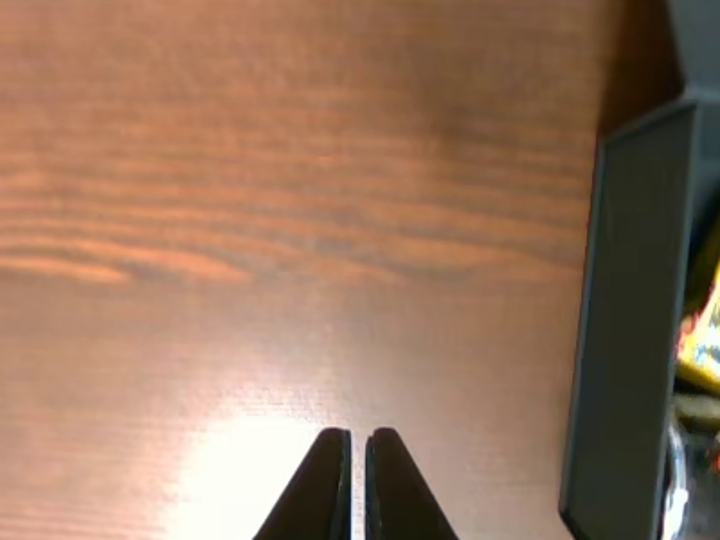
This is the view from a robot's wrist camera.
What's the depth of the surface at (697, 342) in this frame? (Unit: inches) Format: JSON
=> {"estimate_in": 9.4}
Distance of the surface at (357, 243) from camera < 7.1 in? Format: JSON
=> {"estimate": false}
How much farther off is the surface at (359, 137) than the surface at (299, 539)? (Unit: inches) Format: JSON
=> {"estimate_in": 8.5}
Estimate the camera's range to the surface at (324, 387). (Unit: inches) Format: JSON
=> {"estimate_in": 11.1}
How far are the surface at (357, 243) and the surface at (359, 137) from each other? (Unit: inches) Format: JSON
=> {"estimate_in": 2.0}
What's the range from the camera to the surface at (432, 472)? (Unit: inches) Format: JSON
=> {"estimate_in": 11.1}
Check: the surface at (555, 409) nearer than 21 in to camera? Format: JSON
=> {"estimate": true}
